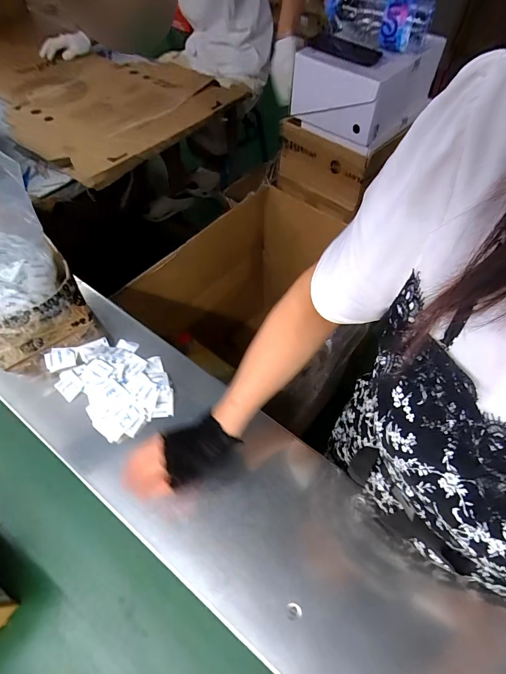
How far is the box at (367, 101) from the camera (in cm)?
85.4
